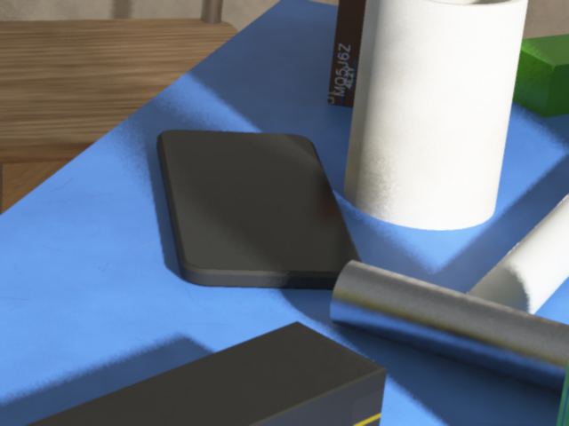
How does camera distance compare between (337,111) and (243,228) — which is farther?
(337,111)

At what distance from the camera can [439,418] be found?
63.8 cm

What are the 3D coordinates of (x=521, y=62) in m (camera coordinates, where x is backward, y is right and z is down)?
(-0.958, 0.130, -0.083)

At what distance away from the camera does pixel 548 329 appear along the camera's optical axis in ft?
2.15

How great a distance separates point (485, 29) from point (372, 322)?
0.16 meters

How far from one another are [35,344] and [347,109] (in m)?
0.32

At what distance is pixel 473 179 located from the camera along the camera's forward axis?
791 millimetres

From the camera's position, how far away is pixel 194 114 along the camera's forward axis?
35.49 inches

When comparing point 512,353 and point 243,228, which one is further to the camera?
point 243,228

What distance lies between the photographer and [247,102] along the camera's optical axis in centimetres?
92.5

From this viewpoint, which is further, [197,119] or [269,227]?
[197,119]

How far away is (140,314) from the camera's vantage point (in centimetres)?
69.0

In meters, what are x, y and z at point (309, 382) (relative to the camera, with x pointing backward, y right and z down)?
(-0.572, 0.008, 0.056)

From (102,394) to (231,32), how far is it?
174.1cm

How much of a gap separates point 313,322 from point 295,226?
0.246 ft

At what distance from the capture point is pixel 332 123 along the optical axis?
35.74 inches

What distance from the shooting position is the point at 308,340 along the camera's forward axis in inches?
23.59
